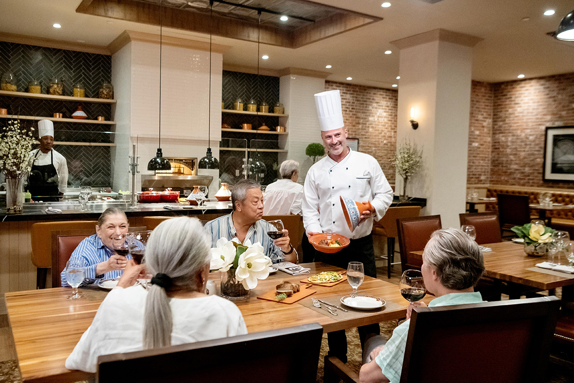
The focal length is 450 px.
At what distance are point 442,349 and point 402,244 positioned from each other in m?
2.33

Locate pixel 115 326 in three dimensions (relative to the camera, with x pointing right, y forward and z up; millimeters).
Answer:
(-465, 1230, -367)

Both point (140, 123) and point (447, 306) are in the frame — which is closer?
point (447, 306)

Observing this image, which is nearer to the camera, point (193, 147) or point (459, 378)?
point (459, 378)

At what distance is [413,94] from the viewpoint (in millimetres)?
6566

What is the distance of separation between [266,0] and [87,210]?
11.8 ft

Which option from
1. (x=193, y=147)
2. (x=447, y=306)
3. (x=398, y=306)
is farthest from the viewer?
(x=193, y=147)

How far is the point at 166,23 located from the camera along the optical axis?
6.34m

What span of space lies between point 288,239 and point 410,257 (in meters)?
1.44

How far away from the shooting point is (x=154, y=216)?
170 inches

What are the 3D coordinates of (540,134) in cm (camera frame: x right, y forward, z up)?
(524, 936, 117)

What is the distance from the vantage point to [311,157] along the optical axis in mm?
9227

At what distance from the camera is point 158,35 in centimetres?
690

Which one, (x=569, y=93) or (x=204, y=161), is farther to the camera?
(x=569, y=93)

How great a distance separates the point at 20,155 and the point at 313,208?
2.78 m

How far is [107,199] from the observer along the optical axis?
215 inches

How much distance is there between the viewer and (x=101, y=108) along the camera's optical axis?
785cm

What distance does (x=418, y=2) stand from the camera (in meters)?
5.05

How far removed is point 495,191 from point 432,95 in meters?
4.93

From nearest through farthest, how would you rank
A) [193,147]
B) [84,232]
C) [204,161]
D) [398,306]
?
[398,306]
[84,232]
[204,161]
[193,147]

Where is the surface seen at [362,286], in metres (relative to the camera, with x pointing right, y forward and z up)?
(0.40, 2.40, -0.50)

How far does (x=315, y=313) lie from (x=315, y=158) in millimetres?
7394

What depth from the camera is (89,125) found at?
7.70 m
